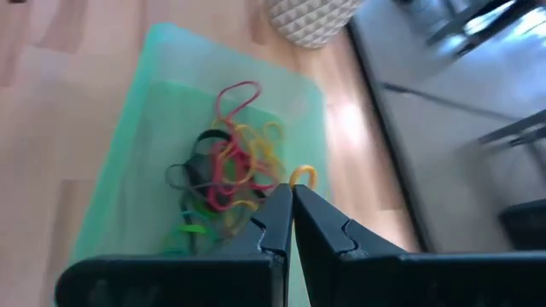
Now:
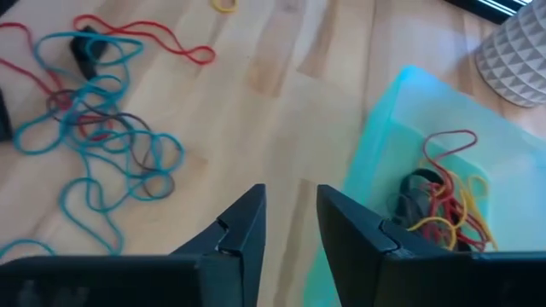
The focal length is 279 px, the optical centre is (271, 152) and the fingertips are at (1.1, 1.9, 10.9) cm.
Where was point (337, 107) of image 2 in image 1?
[103, 83]
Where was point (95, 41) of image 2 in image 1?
out of view
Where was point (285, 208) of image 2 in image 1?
[42, 220]
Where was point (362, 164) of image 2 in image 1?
[122, 143]
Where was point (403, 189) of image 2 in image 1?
[191, 157]
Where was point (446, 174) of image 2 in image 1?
[236, 129]
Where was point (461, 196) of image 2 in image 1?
[249, 147]
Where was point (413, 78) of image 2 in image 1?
[172, 37]
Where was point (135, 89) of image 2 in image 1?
out of view
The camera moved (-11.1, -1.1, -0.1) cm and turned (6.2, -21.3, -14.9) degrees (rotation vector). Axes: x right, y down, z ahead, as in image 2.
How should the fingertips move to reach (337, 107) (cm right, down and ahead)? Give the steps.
Match in image 1: (103, 83)
Lens distortion: small
With the camera's turn undone = (103, 83) rotated by (-6.2, 21.3, 14.9) degrees = (240, 98)
Disparity in x = 240 - 337 = -97 px
Pixels from centre = 240 - 271 = -31 px
Depth = (focal length * move right - pixels from centre * move ahead) / disparity = (279 * (-11.1) - (-31) * (-0.1)) / (-97) = (-3096.9 - 3.1) / (-97) = -3100 / (-97) = 32.0 cm
Right of the camera = (x - centre x) * depth / focal length = (337 - 271) * 32.0 / 279 = 7.6 cm
Down from the camera = (y - centre y) * depth / focal length = (107 - 152) * 32.0 / 279 = -5.2 cm
From the fingertips = (right, down, depth) - fingertips = (7.6, -5.2, 32.0) - (1.1, 1.9, 10.9) = (6.5, -7.1, 21.1) cm
Would the fingertips close on that exact spot? no
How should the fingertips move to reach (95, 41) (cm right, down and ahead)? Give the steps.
Match in image 1: out of view, so can't triangulate
Depth ~ 25.7 cm
Right of the camera ~ -16.5 cm
Down from the camera ~ -10.3 cm
From the fingertips = (right, down, depth) - fingertips = (-16.5, -10.3, 25.7) - (1.1, 1.9, 10.9) = (-17.6, -12.2, 14.8) cm
Would the fingertips close on that exact spot? no
